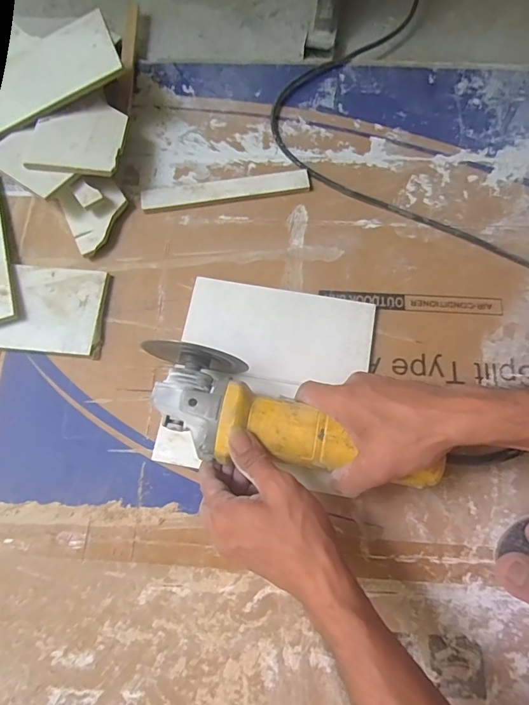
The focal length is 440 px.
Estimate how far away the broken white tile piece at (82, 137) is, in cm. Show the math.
Endpoints: (29, 141), (124, 140)
Actual span ≈ 10.6 cm
Apparent span = √((124 − 29)² + (141 − 140)²) = 95 px
Distance = focal length × actual span / apparent span = 440 × 10.6 / 95 = 49.1 cm
